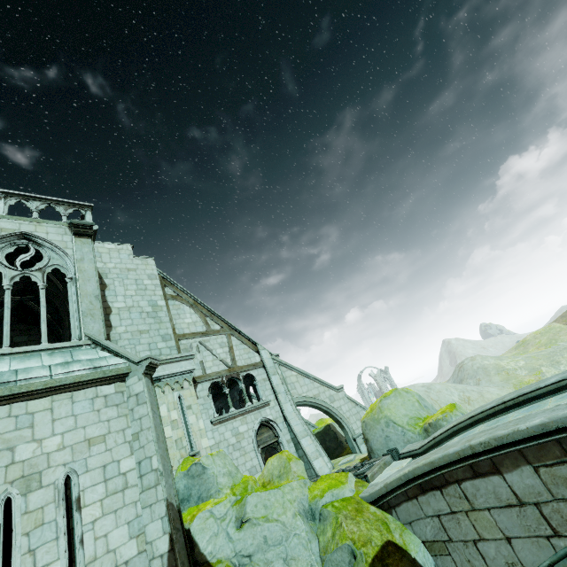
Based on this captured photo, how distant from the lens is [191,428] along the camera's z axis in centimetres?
1145

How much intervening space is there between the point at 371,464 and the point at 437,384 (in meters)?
39.3

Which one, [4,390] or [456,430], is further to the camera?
[456,430]

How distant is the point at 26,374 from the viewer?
696 cm

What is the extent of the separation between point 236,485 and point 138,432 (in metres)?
3.22

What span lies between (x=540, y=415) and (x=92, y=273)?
12.9 metres

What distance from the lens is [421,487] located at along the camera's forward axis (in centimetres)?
646

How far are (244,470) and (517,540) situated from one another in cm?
1013

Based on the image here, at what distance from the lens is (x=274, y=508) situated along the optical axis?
731 cm

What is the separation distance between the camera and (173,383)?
1202 cm

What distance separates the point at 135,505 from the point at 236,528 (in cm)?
259

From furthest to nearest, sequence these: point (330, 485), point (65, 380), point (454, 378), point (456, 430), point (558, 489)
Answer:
point (454, 378) → point (456, 430) → point (330, 485) → point (65, 380) → point (558, 489)

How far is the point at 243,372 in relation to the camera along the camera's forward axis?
15477 mm

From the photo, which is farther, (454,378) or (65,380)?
(454,378)

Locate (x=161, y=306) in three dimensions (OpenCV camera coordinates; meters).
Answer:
(-6.17, 1.19, 14.36)

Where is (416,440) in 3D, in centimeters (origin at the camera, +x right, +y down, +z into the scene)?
(513, 605, 1090)

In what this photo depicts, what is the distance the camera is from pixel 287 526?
7016 mm

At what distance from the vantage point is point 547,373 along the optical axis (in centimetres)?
3912

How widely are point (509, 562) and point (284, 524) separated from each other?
182 inches

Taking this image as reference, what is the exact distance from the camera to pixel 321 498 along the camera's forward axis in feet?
24.9

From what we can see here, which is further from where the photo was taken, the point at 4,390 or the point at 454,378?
the point at 454,378

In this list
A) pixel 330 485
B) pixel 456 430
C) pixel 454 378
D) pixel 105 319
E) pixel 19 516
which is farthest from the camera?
pixel 454 378

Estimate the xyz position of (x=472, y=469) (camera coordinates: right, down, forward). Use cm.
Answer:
(383, 377, 573)
